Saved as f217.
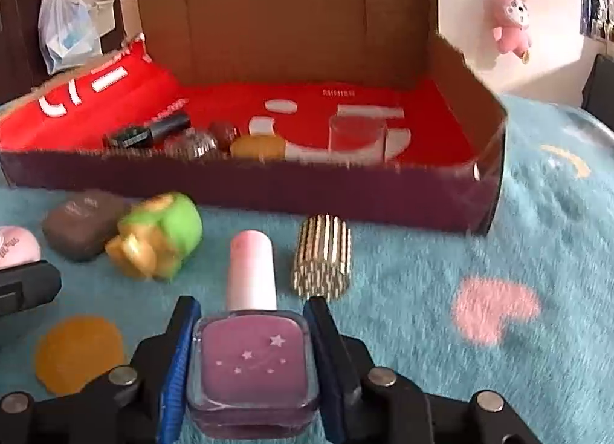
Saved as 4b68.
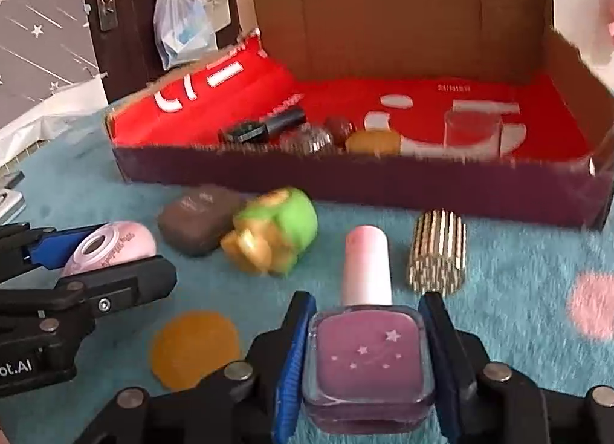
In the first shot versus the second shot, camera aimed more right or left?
right
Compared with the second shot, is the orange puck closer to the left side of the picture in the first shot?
yes
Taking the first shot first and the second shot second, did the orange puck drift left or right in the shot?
right
